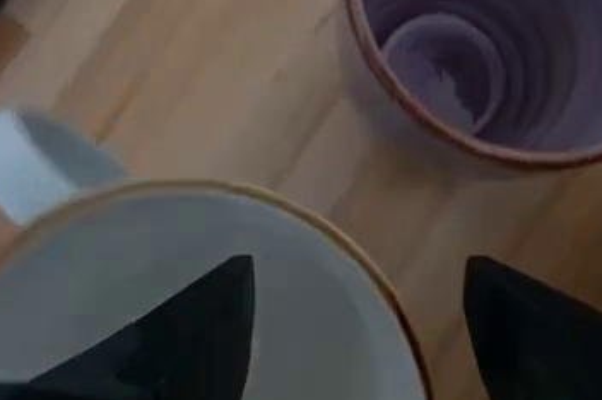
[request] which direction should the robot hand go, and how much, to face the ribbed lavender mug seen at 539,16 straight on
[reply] 6.0 cm right, 4.7 cm up
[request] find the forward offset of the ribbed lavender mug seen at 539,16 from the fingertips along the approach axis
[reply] approximately 8.9 cm
